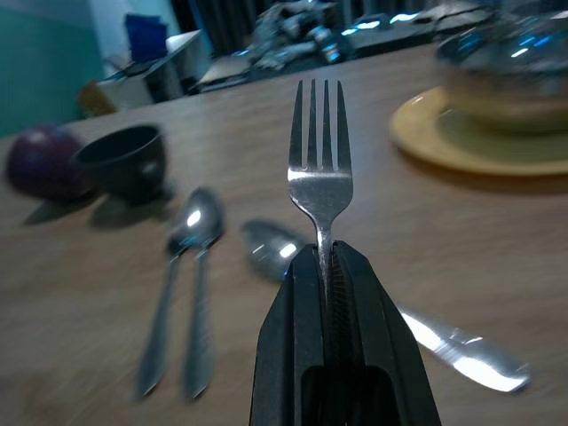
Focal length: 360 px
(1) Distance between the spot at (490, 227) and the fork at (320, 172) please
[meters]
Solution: 0.146 m.
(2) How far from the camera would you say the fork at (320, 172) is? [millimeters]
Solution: 130 mm.
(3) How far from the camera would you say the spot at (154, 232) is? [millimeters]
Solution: 303 mm.
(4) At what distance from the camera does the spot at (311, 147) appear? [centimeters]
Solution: 13.4 cm.
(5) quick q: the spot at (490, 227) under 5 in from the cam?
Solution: No.
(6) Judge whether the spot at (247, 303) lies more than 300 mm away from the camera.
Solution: No.
